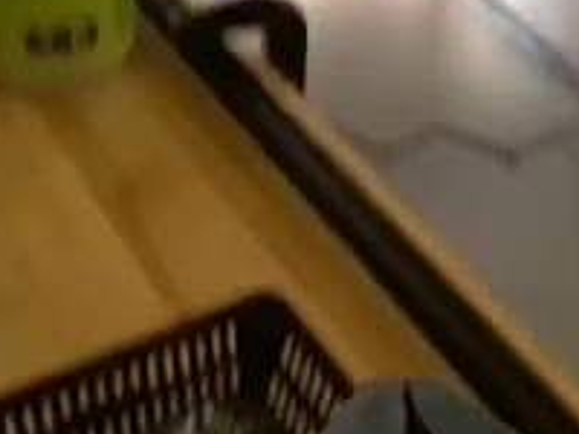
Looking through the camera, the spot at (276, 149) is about 50.4 centimeters away.
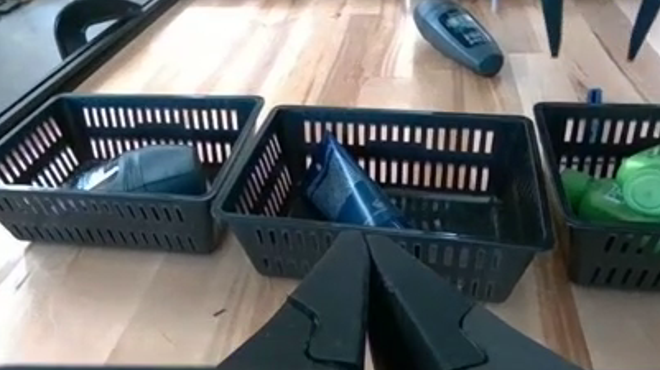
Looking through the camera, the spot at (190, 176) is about 32.4 centimeters away.
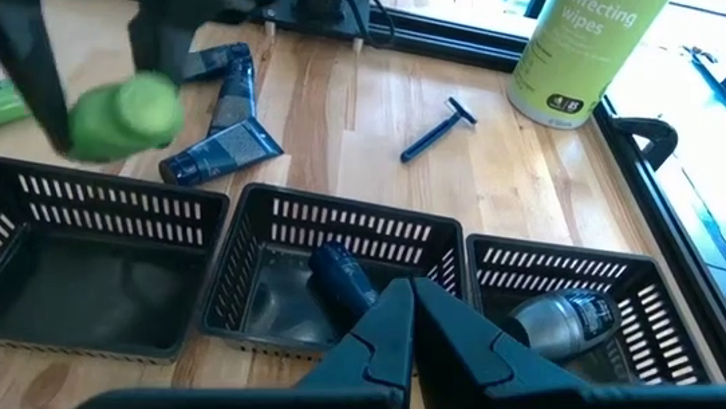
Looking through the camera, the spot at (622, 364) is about 31.3 centimeters away.
